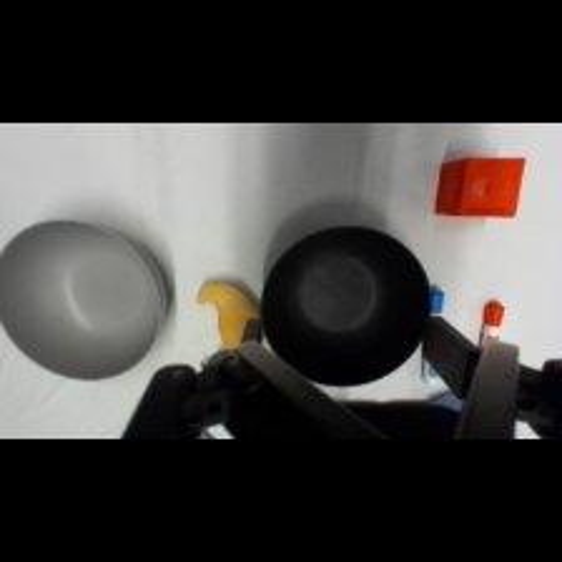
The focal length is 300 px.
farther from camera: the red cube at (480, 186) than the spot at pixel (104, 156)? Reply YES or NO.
NO
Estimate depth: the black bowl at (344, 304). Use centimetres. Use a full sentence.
The range from the camera to the black bowl at (344, 304) is 36.3 centimetres.
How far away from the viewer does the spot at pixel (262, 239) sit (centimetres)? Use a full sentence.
The z-distance from the camera to the spot at pixel (262, 239) is 35.2 centimetres.
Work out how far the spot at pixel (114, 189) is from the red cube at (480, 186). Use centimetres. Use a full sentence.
The 3D distance between the spot at pixel (114, 189) and the red cube at (480, 186) comes to 38.1 centimetres.
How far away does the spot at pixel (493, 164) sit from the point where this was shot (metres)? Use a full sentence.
Relative to the camera, the spot at pixel (493, 164) sits at a depth of 0.281 metres.
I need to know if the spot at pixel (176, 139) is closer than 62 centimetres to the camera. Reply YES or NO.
YES
